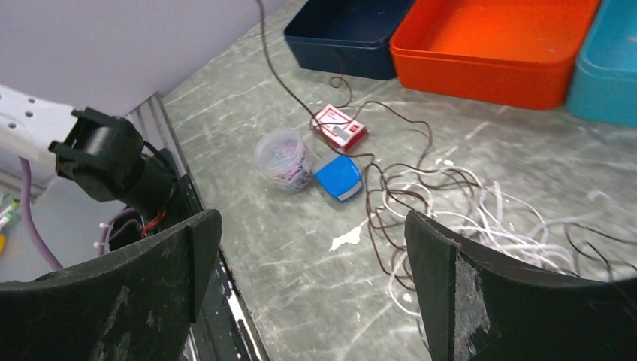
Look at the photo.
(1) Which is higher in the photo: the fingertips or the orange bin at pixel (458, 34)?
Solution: In the photo, the orange bin at pixel (458, 34) appears higher than the fingertips.
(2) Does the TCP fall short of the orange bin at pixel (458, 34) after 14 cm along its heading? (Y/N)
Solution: Y
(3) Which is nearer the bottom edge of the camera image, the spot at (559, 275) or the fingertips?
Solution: The spot at (559, 275) is nearer the bottom of the camera image than the fingertips.
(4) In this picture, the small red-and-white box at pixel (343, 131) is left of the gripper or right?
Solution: Right, that's it.
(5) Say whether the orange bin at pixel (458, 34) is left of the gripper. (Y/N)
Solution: N
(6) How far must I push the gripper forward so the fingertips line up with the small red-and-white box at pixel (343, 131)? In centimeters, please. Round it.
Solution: 21 cm from the fingertips.
